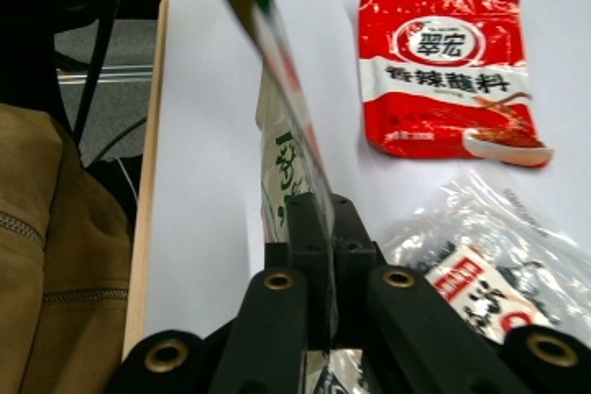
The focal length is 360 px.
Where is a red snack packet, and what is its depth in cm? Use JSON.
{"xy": [444, 69], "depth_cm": 33.6}
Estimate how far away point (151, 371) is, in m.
0.052
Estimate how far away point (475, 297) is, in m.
0.210
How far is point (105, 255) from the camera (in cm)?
25.7
